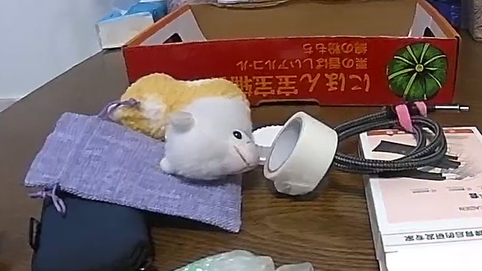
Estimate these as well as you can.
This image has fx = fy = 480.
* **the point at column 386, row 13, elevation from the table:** 50 millimeters
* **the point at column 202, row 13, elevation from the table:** 59 millimeters
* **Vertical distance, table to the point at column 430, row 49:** 60 millimeters
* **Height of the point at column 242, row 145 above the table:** 42 millimeters
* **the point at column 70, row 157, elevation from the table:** 49 millimeters
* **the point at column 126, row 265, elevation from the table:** 18 millimeters
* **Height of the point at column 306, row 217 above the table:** 0 millimeters
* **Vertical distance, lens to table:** 178 millimeters
